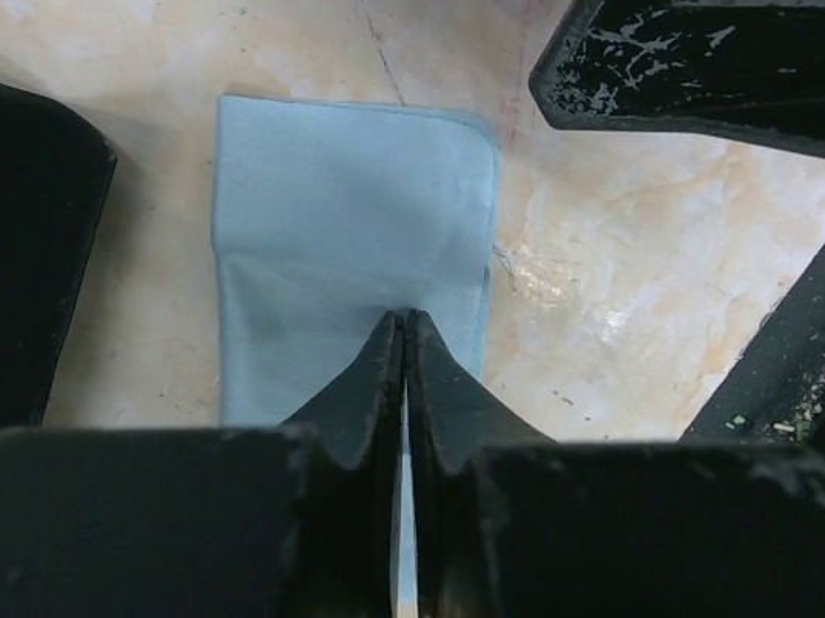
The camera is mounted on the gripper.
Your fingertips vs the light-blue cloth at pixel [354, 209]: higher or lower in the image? The fingertips are lower in the image.
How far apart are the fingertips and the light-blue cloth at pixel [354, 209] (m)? 0.032 m away.
